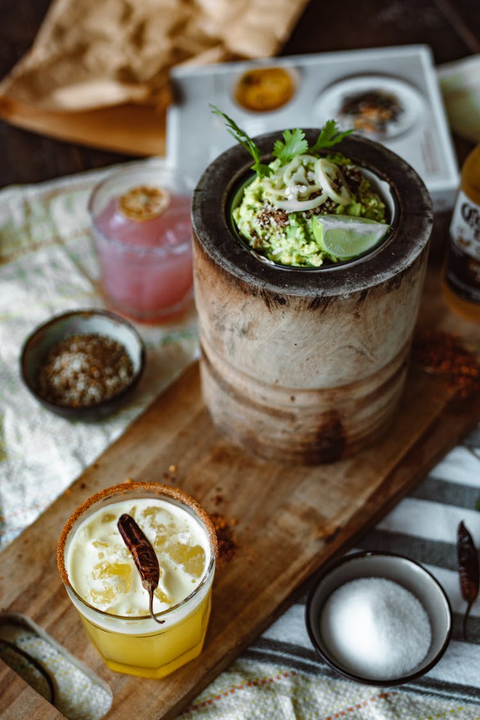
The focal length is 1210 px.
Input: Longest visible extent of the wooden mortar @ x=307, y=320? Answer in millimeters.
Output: 186 millimeters
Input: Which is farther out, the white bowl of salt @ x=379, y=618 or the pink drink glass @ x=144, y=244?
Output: the pink drink glass
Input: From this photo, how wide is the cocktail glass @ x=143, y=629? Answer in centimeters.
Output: 7.4 centimeters
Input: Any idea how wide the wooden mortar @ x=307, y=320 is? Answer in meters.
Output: 0.122 meters
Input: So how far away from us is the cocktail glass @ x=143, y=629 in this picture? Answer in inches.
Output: 24.6 inches
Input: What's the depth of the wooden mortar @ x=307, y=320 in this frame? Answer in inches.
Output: 25.7 inches
